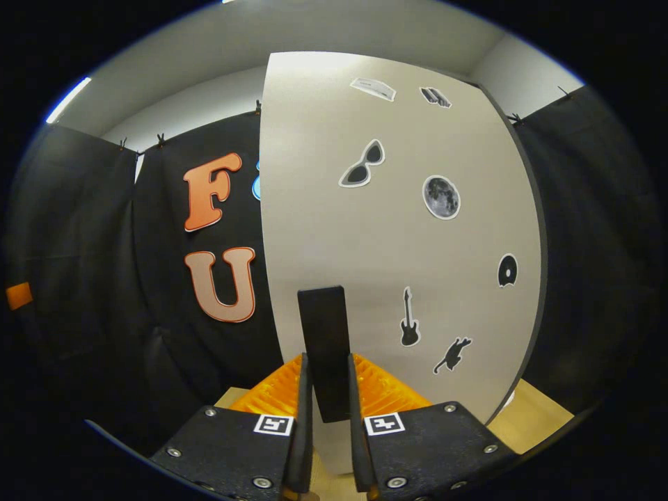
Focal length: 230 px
Input: What depth would a depth sensor at the camera report for the pale cabinet door @ 396,229?
(1) 38.7 cm
(2) 19.7 cm
Output: (2) 19.7 cm
Input: Need to know the nearer one: pixel 168,303 or pixel 414,247.
(1) pixel 168,303
(2) pixel 414,247
Output: (2) pixel 414,247
Input: Compute the depth of pixel 396,193 in camera coordinates.
(1) 19.7 cm
(2) 31.7 cm
(3) 51.3 cm
(4) 12.2 cm
Output: (1) 19.7 cm
Input: Tell me the distance between pixel 414,247 and the pale cabinet door @ 396,229.
(1) 0.8 cm
(2) 4.4 cm
(3) 1.4 cm
(4) 2.5 cm
Output: (4) 2.5 cm
Input: is pixel 181,151 more distant from the lens than pixel 355,193
(1) Yes
(2) No
Output: (1) Yes
Input: Let me check the distance from pixel 396,193 to pixel 168,303.
(1) 189.9 cm
(2) 102.8 cm
Output: (2) 102.8 cm
Input: Please report the distance between the lens and pixel 372,248.
(1) 61.5 cm
(2) 19.5 cm
(3) 109.2 cm
(4) 34.6 cm
Output: (2) 19.5 cm
